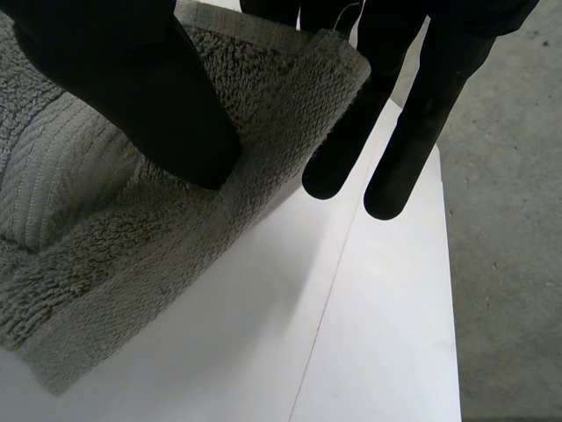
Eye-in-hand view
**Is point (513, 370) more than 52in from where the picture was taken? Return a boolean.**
False

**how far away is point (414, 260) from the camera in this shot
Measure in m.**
0.332m

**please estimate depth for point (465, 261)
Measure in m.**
0.779m

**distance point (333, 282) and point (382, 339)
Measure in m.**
0.052m

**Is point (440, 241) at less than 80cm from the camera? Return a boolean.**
True

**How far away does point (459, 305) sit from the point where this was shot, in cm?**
85.2cm

